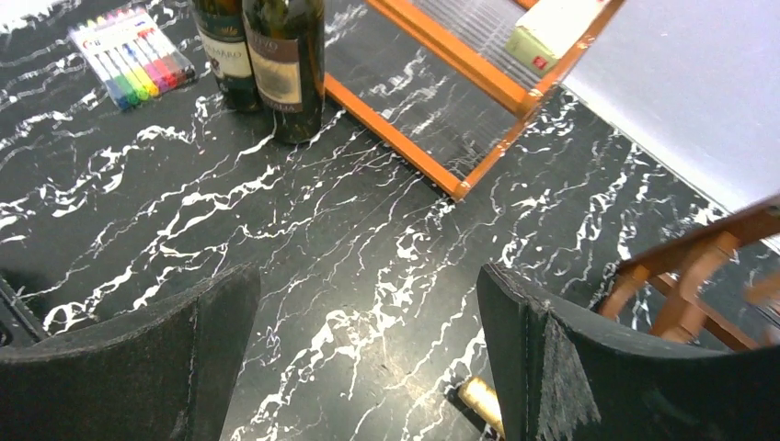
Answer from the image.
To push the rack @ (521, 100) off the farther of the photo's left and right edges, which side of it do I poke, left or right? right
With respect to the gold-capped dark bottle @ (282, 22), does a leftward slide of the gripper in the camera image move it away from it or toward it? toward it
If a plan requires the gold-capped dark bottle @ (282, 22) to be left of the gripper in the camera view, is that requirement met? yes
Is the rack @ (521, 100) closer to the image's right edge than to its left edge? yes
